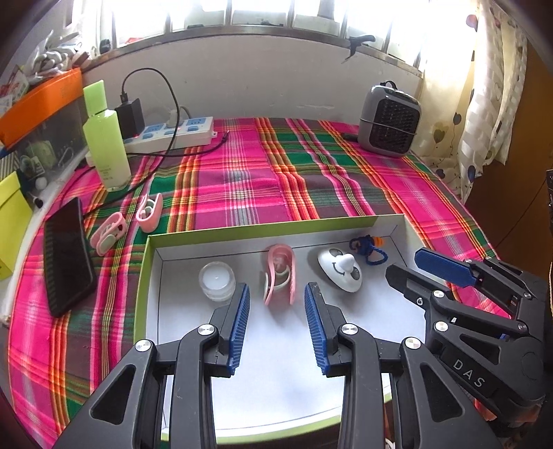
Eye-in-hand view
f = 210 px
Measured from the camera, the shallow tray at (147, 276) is 13.5 centimeters away.
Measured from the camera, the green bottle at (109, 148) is 18.9 centimeters away.
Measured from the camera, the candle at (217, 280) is 14.7 centimeters away.
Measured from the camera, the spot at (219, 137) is 33.3 centimeters away.
